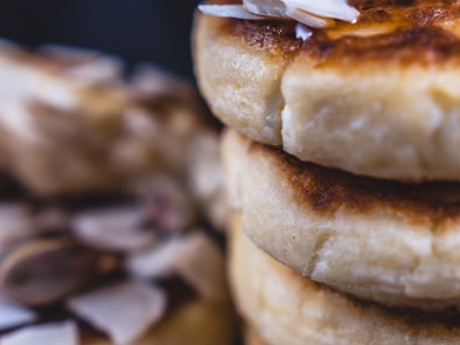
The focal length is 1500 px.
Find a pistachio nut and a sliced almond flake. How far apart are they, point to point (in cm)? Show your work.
Pistachio nut: at (50, 270), depth ≈ 23.4 cm
Sliced almond flake: at (120, 310), depth ≈ 23.4 cm
Offset across the image ≈ 1.3 cm
Depth offset = 23.4 - 23.4 = 0.0 cm
Straight-line distance = √(offset across the image² + depth offset²) = √(1.3² + 0.0²) = 1.3 cm
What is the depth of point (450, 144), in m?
0.181
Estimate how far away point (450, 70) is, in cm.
18.1
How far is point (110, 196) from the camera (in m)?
0.276
